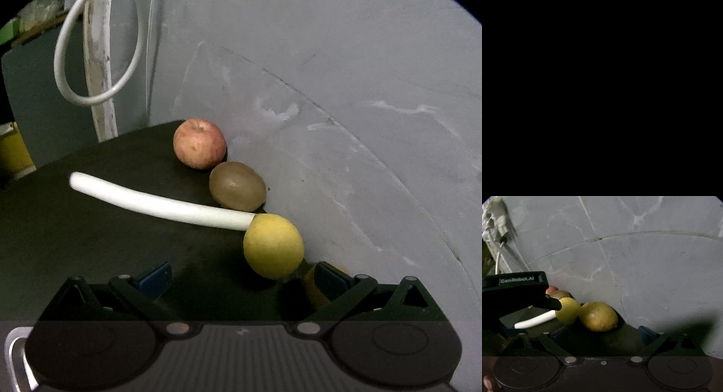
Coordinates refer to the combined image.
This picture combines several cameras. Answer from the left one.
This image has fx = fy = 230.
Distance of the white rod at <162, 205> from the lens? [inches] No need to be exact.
The range from the camera to the white rod at <162, 205> is 8 inches.

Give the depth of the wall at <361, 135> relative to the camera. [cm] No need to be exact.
Looking through the camera, the wall at <361, 135> is about 14 centimetres away.

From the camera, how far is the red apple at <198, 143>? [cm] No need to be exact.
The red apple at <198, 143> sits 24 centimetres from the camera.

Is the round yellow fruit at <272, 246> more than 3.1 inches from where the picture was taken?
yep

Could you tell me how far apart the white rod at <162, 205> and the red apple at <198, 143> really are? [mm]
The vector from the white rod at <162, 205> to the red apple at <198, 143> has a length of 82 millimetres.

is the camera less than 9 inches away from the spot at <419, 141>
yep

